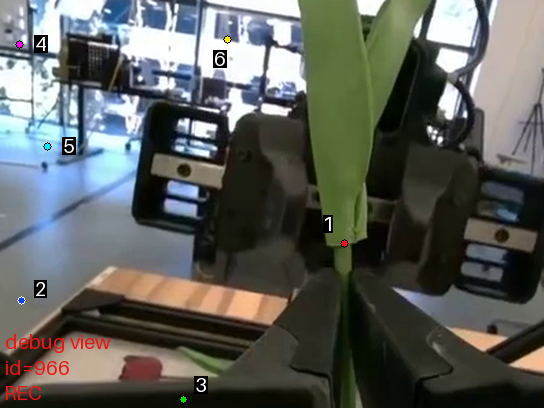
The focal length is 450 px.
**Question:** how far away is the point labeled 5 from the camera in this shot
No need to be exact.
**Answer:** 518 centimeters

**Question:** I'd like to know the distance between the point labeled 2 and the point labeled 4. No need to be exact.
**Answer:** 311 centimeters

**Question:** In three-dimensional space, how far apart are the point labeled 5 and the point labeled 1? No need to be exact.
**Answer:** 570 centimeters

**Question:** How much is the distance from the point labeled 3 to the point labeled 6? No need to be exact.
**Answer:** 467 centimeters

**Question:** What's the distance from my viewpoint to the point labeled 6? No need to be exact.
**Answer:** 440 centimeters

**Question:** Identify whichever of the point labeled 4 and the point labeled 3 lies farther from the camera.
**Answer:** the point labeled 4

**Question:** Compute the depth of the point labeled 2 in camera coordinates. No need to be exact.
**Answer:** 234 centimeters

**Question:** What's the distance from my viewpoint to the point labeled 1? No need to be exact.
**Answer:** 11 centimeters

